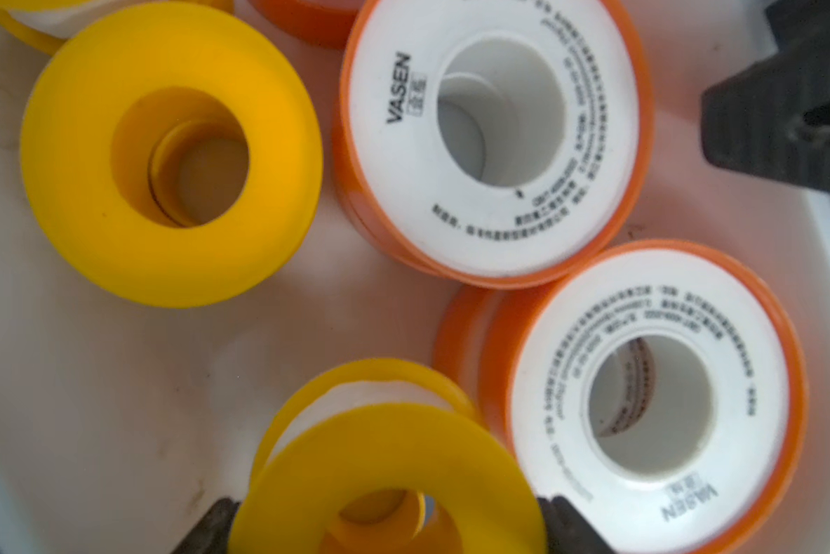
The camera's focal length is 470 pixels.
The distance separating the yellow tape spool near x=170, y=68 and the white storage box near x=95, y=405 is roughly 2.6 in.
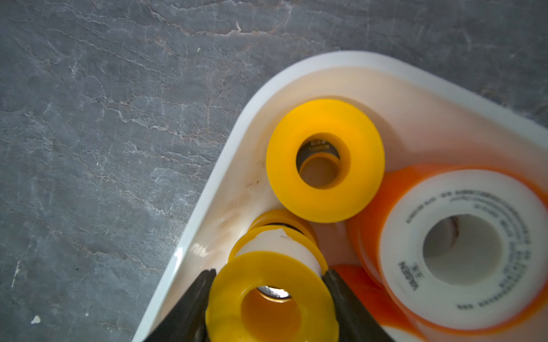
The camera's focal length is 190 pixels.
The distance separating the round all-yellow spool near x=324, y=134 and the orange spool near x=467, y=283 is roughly 3.5 in.
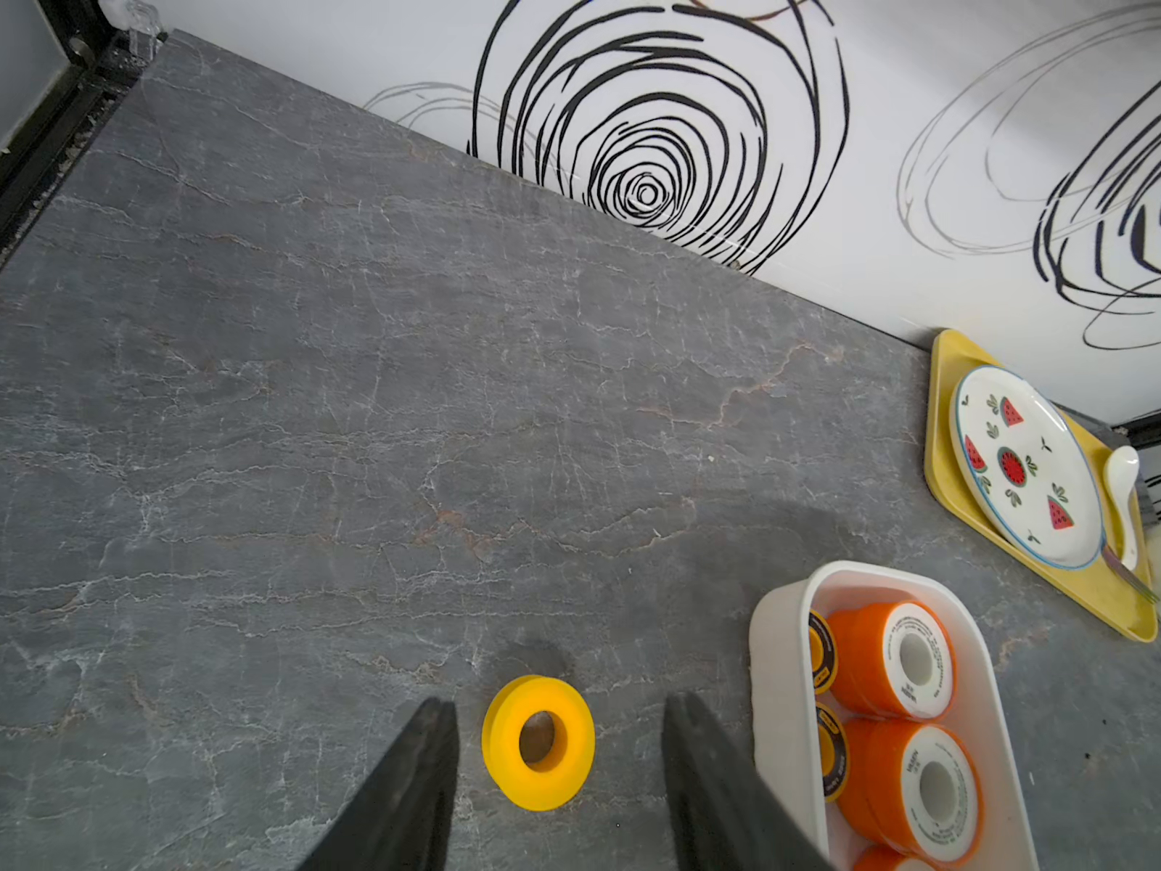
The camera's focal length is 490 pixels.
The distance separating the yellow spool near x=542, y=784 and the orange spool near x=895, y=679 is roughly 9.5 in.
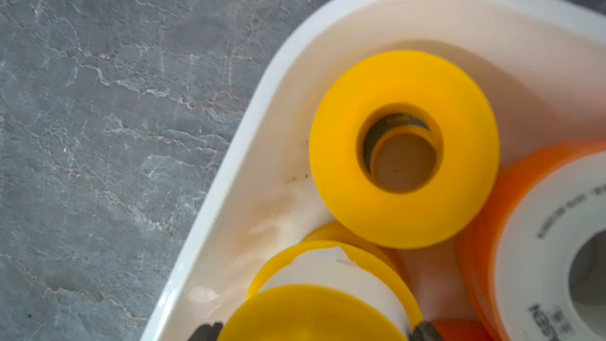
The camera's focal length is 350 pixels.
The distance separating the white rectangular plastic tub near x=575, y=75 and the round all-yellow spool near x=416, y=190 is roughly 2.0 in.
